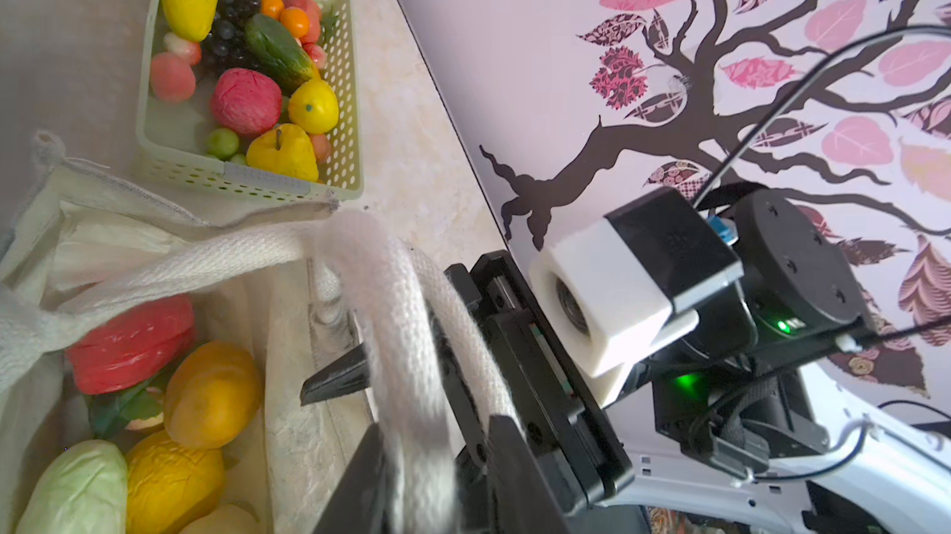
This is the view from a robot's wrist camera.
From the jaws, how far left or right is the red pepper?
1) right: 20 centimetres 2) left: 20 centimetres
Answer: 2)
Tell me if the orange fruit is further right than the fingers.
1) No 2) Yes
Answer: 1)
To get my fingers lined up with the pale green basket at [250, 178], which way and how far do I move sideways?
1) left: 17 centimetres 2) right: 17 centimetres
Answer: 1)
The thick cream strap is how far from the camera?
1) 20 centimetres 2) 9 centimetres
Answer: 2)
In the wrist-mounted camera's picture, how far above or below the tool's aim does the thick cream strap appear?
1) down: 3 centimetres 2) up: 3 centimetres
Answer: 2)
please estimate depth for the orange fruit
1) 49 centimetres 2) 16 centimetres 3) 28 centimetres 4) 9 centimetres
Answer: 3)
For this image, determine the depth of the red pepper.
1) 41 centimetres 2) 28 centimetres
Answer: 2)
